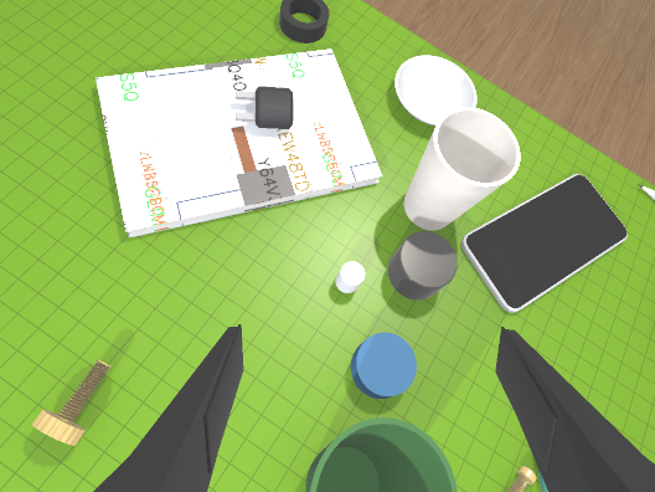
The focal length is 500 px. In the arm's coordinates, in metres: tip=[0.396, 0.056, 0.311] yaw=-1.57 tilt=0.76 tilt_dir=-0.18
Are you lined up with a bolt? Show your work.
Bolt: at (73, 409)
Going straight down, the gripper lands at: (290, 407)
Error right in the picture ≈ -0.137 m
Error up in the picture ≈ -0.005 m
Picture right, in the arm's axes = (cos(yaw), sin(yaw)) = (cos(-1.57), sin(-1.57)) = (0.001, -1.000)
Picture up, in the arm's axes = (-sin(yaw), cos(yaw)) = (1.000, 0.001)
Move = error right · picture right + error up · picture up = -0.137 · (0.001, -1.000) + (-0.005) · (1.000, 0.001) = (-0.005, 0.137) m
Goal = tip + move = (0.396, 0.056) + (-0.005, 0.137) = (0.391, 0.193) m
Distance to move = √((-0.005)² + 0.137²) = 0.137 m
Lined up (within 0.02 m)? 0.137 ≥ 0.02, so no
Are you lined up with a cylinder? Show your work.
Cylinder: at (383, 365)
Going straight down, the gripper lands at: (290, 407)
Error right in the picture ≈ 0.065 m
Error up in the picture ≈ 0.028 m
Picture right, in the arm's axes = (cos(yaw), sin(yaw)) = (cos(-1.57), sin(-1.57)) = (0.001, -1.000)
Picture up, in the arm's axes = (-sin(yaw), cos(yaw)) = (1.000, 0.001)
Move = error right · picture right + error up · picture up = 0.065 · (0.001, -1.000) + 0.028 · (1.000, 0.001) = (0.028, -0.065) m
Goal = tip + move = (0.396, 0.056) + (0.028, -0.065) = (0.424, -0.009) m
Distance to move = √(0.028² + (-0.065)²) = 0.071 m
Lined up (within 0.02 m)? 0.071 ≥ 0.02, so no
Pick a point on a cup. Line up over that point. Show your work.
Cup: at (382, 475)
Going straight down, the gripper lands at: (290, 407)
Error right in the picture ≈ 0.064 m
Error up in the picture ≈ -0.043 m
Picture right, in the arm's axes = (cos(yaw), sin(yaw)) = (cos(-1.57), sin(-1.57)) = (0.001, -1.000)
Picture up, in the arm's axes = (-sin(yaw), cos(yaw)) = (1.000, 0.001)
Move = error right · picture right + error up · picture up = 0.064 · (0.001, -1.000) + (-0.043) · (1.000, 0.001) = (-0.043, -0.064) m
Goal = tip + move = (0.396, 0.056) + (-0.043, -0.064) = (0.353, -0.008) m
Distance to move = √((-0.043)² + (-0.064)²) = 0.077 m
Lined up before the move (within 0.02 m)? 0.077 ≥ 0.02, so no
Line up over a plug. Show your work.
Plug: at (268, 107)
Going straight down, the gripper lands at: (290, 407)
Error right in the picture ≈ -0.034 m
Error up in the picture ≈ 0.229 m
Picture right, in the arm's axes = (cos(yaw), sin(yaw)) = (cos(-1.57), sin(-1.57)) = (0.001, -1.000)
Picture up, in the arm's axes = (-sin(yaw), cos(yaw)) = (1.000, 0.001)
Move = error right · picture right + error up · picture up = -0.034 · (0.001, -1.000) + 0.229 · (1.000, 0.001) = (0.229, 0.034) m
Goal = tip + move = (0.396, 0.056) + (0.229, 0.034) = (0.625, 0.090) m
Distance to move = √(0.229² + 0.034²) = 0.232 m
Lined up before the move (within 0.02 m)? 0.232 ≥ 0.02, so no
